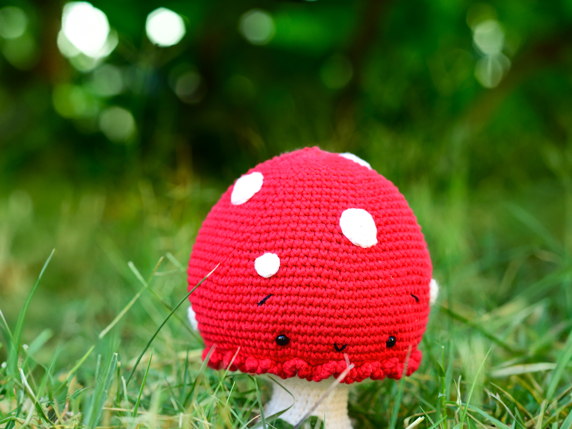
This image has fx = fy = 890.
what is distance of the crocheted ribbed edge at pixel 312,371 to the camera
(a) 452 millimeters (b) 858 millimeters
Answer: a
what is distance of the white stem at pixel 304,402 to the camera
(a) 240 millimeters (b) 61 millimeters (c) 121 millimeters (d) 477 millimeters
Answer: d
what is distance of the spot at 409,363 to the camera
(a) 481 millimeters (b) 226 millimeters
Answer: a
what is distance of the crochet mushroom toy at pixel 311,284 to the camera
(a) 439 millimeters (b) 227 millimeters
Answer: a
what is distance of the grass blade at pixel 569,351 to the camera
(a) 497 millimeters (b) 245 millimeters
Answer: a
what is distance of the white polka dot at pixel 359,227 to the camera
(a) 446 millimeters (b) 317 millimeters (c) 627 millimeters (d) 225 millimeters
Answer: a
